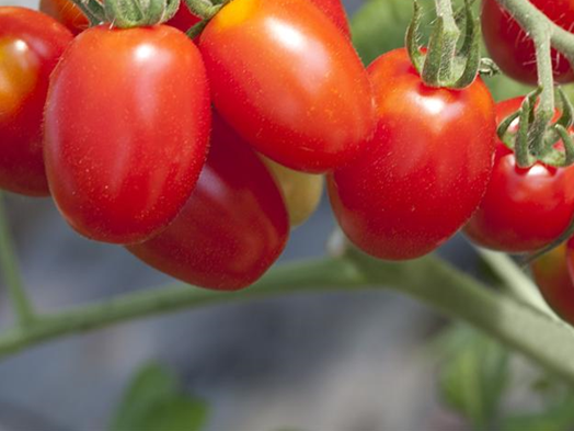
[request] Quick one: depth of the tomato located at <125, 131>? Tell me briefly.
[reply] The depth of the tomato located at <125, 131> is 327 millimetres.
[request] does the camera sit more than 500 millimetres from the spot at pixel <527, 199>
True or false?
[reply] false
[request] How far apart are the spot at pixel <378, 161> and the tomato located at <125, 131> in real space, point to point? Answer in a sentence.
[reply] In the real scene, the spot at pixel <378, 161> and the tomato located at <125, 131> are separated by 50 millimetres, point to point.
[request] Distance, the spot at pixel <22, 156> to the spot at pixel <331, 87>? Answer in a sentence.
[reply] The actual distance between the spot at pixel <22, 156> and the spot at pixel <331, 87> is close to 67 millimetres.
[request] At what distance from the camera does the spot at pixel <378, 161> appear? Answer in a sentence.
[reply] The photo places the spot at pixel <378, 161> at a depth of 348 millimetres.
[request] what is distance of the spot at pixel <22, 156> to the camera
Answer in a sentence.
[reply] As far as I can tell, the spot at pixel <22, 156> is 357 millimetres from the camera.
